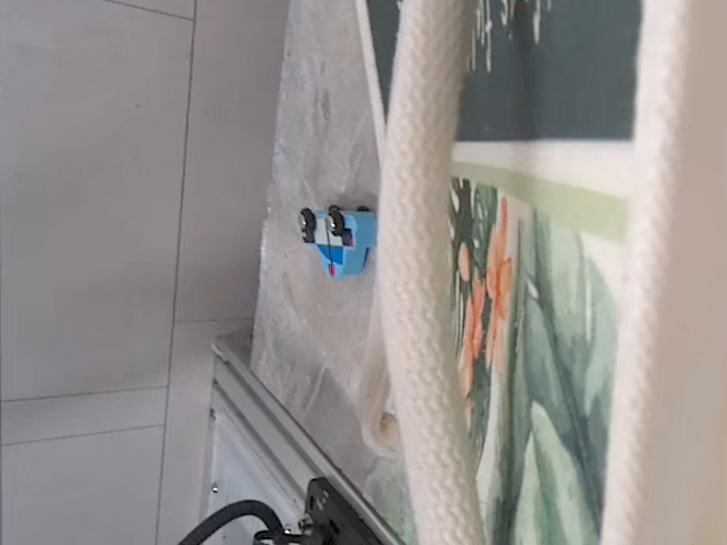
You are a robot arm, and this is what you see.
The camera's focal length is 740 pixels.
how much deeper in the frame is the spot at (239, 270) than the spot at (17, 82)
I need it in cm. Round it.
Estimated 11 centimetres.

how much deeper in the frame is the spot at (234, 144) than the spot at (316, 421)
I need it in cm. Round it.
Estimated 10 centimetres.

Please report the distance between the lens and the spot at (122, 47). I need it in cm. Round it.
66 centimetres.

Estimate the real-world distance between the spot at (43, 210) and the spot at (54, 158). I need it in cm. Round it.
Straight line: 4 centimetres.

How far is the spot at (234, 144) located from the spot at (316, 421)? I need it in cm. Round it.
Somewhere around 24 centimetres.

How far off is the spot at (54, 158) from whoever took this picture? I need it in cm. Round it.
Around 66 centimetres.

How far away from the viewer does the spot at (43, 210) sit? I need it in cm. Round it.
Roughly 67 centimetres from the viewpoint.

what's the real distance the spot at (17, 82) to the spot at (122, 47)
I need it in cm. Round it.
It comes to 7 centimetres.

